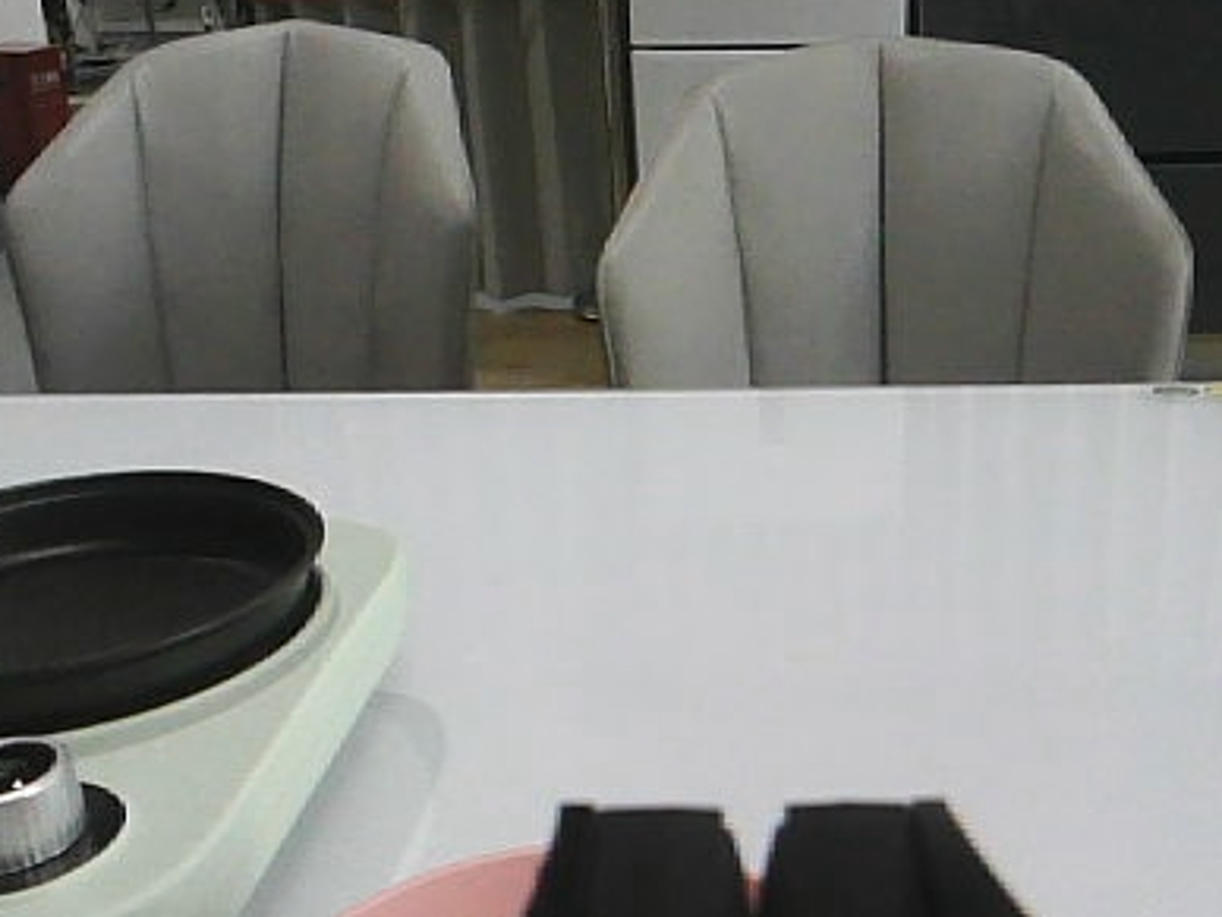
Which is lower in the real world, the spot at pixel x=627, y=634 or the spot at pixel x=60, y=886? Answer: The spot at pixel x=627, y=634.
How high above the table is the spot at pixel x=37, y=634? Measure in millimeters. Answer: 56 mm.
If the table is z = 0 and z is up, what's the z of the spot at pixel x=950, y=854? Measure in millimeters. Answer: 213 mm.
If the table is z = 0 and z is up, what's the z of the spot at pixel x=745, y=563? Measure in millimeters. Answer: 0 mm.
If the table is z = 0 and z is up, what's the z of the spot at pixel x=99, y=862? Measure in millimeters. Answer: 60 mm.
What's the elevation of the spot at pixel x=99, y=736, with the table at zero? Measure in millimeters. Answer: 59 mm.
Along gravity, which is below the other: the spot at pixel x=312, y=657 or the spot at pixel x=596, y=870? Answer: The spot at pixel x=312, y=657.
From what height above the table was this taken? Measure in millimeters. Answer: 273 mm.
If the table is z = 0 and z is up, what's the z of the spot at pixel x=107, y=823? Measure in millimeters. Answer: 61 mm.
